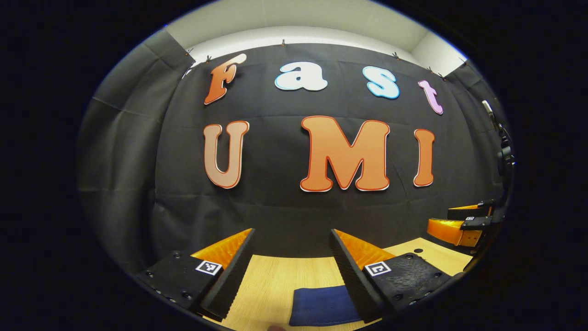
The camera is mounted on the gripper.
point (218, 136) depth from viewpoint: 0.597 m
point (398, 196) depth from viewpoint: 0.519 m
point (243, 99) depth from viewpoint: 0.564 m
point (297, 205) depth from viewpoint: 0.563 m
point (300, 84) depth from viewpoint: 0.528 m
